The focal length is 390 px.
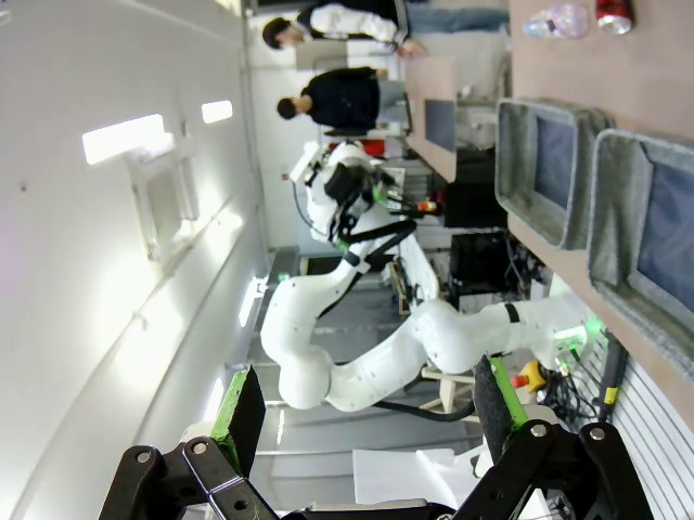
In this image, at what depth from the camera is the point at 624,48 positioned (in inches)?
15.55

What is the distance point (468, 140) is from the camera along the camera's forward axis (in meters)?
3.170

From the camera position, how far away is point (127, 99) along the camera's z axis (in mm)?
2223

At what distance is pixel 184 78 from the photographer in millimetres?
3197

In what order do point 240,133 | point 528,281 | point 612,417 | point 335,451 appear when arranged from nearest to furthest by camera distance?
point 612,417 < point 528,281 < point 335,451 < point 240,133

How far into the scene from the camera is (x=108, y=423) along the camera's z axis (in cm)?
177.5

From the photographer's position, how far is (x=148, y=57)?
8.035 ft

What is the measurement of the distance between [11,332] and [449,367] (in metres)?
1.614

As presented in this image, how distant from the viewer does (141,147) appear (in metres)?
2.430

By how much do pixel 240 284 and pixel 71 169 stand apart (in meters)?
3.082

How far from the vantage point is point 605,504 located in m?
0.068

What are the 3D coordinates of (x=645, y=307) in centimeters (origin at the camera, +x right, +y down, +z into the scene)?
(38.9, 4.7, 40.9)

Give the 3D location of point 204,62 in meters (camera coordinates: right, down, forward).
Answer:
(-1.504, -2.238, 3.695)

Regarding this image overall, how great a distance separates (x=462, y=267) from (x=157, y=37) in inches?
120.97

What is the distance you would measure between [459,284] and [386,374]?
224.0 cm

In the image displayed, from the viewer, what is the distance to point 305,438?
3.578 metres

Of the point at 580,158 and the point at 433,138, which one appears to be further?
the point at 433,138

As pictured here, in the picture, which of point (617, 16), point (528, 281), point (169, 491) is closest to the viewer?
point (169, 491)

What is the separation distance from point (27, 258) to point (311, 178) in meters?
1.464

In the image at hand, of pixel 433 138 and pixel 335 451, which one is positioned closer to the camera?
pixel 433 138

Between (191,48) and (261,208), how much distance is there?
324.7 centimetres

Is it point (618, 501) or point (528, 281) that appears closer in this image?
point (618, 501)

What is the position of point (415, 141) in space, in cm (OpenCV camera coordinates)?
(46.2, -83.8, 246.9)
